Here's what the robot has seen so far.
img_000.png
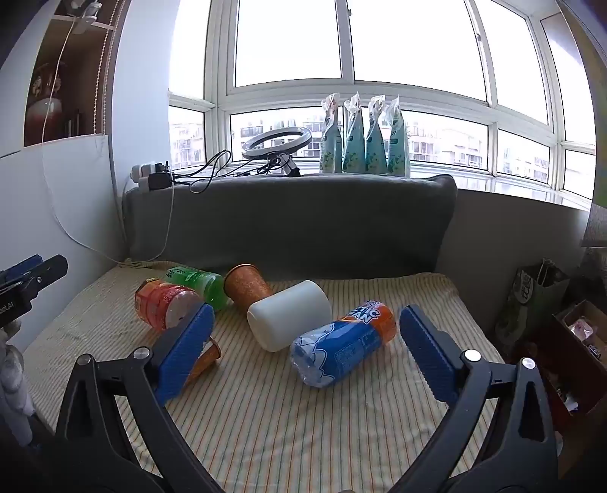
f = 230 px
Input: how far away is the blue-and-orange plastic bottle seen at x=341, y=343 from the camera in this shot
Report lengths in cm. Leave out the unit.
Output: 22.1
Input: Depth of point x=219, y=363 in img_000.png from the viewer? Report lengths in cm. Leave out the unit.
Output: 26.1
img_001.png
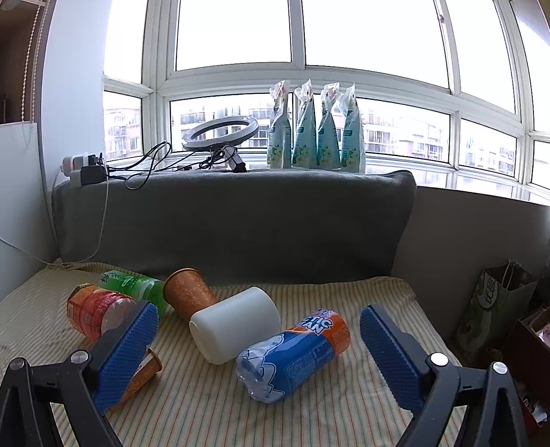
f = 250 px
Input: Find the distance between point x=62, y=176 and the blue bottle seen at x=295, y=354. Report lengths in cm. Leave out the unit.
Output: 70.6
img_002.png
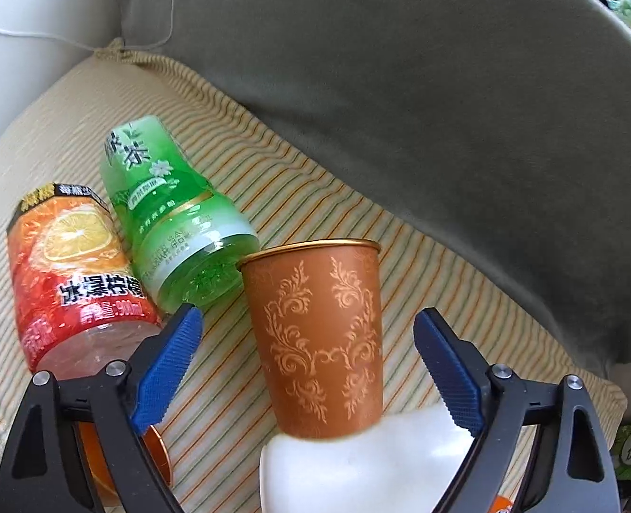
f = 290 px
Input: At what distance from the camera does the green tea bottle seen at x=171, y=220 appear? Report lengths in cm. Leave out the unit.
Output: 11.6
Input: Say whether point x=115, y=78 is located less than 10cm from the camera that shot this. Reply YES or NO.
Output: NO
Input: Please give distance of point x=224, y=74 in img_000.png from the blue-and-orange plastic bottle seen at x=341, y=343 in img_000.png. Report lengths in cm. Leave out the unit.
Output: 136.6
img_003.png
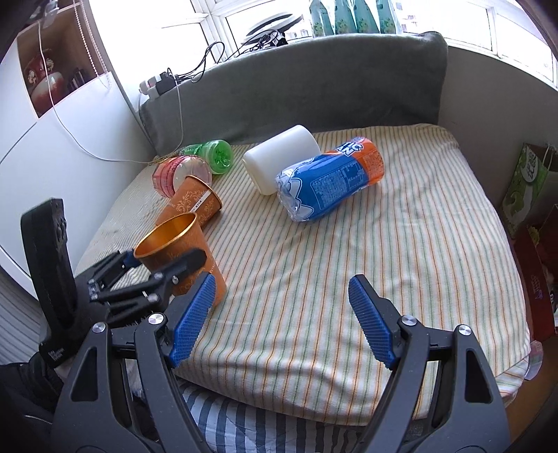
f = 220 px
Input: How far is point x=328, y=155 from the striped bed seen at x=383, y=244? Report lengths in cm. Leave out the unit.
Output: 11.2
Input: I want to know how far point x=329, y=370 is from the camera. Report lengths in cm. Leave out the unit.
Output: 13.5
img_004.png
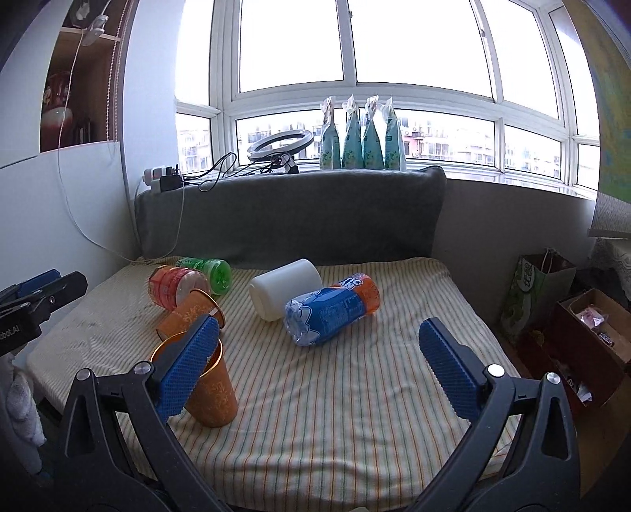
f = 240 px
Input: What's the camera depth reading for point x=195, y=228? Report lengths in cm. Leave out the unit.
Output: 56.3
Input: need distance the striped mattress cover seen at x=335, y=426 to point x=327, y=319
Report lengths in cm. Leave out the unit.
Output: 12.7
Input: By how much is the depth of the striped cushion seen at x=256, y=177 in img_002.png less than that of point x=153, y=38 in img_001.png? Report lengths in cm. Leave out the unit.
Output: 72.7
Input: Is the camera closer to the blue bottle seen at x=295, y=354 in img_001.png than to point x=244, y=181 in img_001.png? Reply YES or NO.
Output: YES
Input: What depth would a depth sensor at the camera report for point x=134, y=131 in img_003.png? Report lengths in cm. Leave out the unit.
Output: 56.6
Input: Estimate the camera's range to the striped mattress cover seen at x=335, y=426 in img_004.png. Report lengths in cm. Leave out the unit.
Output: 18.4
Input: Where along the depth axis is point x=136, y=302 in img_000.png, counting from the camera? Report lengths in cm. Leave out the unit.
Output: 28.1
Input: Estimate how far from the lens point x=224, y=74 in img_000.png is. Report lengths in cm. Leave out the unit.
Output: 99.3
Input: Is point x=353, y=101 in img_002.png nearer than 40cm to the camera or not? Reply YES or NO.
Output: YES
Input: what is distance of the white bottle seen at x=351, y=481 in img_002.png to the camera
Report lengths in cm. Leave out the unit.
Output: 8.9
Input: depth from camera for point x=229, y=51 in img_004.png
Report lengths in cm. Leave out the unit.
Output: 97.4
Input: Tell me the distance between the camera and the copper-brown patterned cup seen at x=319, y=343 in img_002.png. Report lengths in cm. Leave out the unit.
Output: 10.7
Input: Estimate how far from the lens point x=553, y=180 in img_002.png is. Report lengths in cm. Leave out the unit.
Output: 13.6
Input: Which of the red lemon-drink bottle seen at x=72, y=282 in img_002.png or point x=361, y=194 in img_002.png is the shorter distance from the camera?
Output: red lemon-drink bottle seen at x=72, y=282 in img_002.png
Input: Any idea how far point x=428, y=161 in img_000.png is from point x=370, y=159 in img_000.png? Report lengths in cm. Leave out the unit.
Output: 73.9
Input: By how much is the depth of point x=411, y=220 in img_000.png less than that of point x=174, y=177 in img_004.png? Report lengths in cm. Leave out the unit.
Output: 11.9
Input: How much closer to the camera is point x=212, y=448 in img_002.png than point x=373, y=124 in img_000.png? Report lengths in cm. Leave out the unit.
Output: 41.2
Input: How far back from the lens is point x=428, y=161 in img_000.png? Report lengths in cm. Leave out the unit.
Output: 109.3
